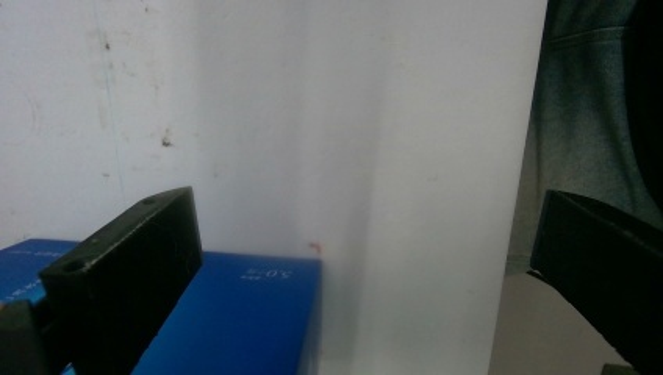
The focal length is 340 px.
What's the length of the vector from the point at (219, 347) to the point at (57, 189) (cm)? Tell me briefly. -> About 20.2 centimeters, straight-line.
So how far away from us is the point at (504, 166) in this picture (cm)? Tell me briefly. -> About 23.6 centimeters.
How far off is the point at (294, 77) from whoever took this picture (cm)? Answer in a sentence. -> I'd say 23.1 centimeters.
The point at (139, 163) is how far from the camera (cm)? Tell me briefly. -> 25.5 centimeters.
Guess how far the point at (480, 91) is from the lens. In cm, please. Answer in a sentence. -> I'd say 22.5 centimeters.
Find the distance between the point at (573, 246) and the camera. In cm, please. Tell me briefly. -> Depth: 8.0 centimeters.
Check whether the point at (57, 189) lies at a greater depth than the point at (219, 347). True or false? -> true
